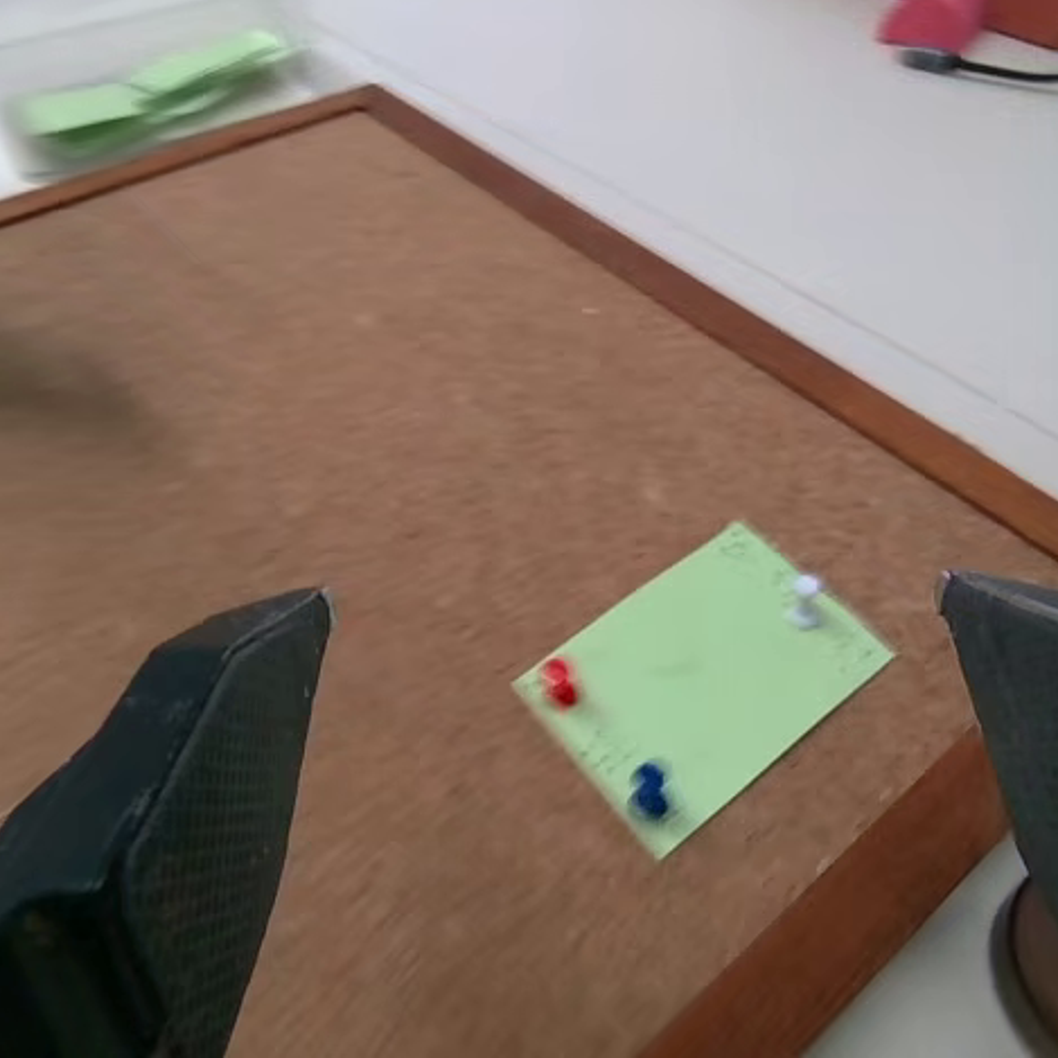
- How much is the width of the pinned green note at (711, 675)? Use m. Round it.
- Roughly 0.07 m.
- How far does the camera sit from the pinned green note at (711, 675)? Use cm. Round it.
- I'd say 20 cm.
